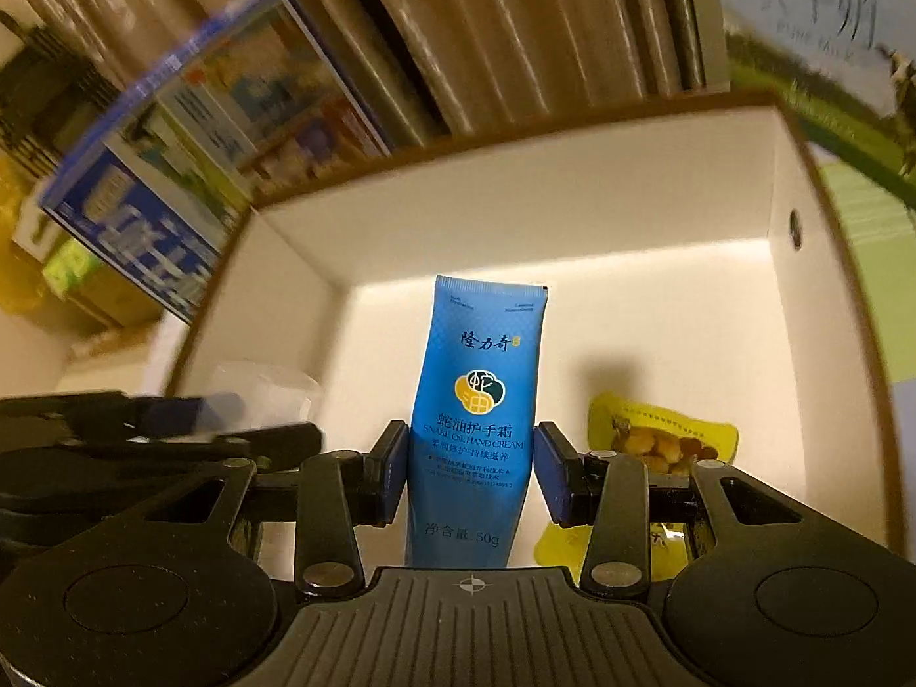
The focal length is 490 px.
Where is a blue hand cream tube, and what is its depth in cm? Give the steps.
Pixel: (477, 387)
Endpoints: (412, 420), (532, 431)
Span in the image = sqrt((532 - 412)**2 + (431 - 420)**2) = 121 px
Real span ~ 3.2 cm
Depth = focal length * real span / span in the image = 490 * 3.2 / 121 = 13.0 cm
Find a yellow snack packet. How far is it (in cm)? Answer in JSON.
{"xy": [664, 439], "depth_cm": 22.7}
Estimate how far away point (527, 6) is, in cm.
108.9
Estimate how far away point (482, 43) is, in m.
1.185
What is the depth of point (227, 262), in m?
0.301
